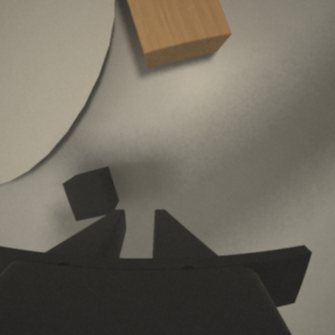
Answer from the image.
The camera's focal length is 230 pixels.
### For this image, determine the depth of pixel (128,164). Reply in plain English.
From where the picture was taken, pixel (128,164) is about 168 mm away.

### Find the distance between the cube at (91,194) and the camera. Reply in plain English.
Seen from the camera, the cube at (91,194) lies at a depth of 143 mm.

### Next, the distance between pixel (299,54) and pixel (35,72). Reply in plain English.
distance from pixel (299,54) to pixel (35,72) is roughly 209 mm

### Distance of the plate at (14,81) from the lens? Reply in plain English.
The camera is separated from the plate at (14,81) by 148 mm.

